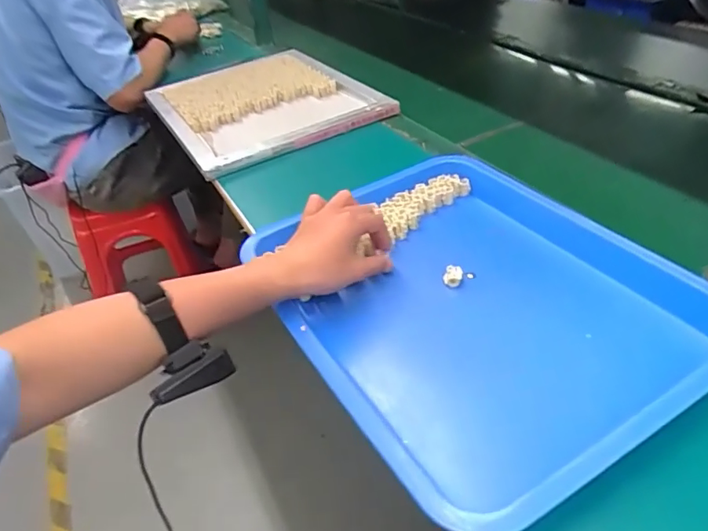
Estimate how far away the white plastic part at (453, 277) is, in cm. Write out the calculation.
Opposite edges: (452, 264), (452, 288)
Actual span ~ 2.5 cm
Apparent span = 288 - 264 = 24 px
Focal length ~ 530 px
Depth = focal length * actual span / apparent span = 530 * 2.5 / 24 = 55.2 cm
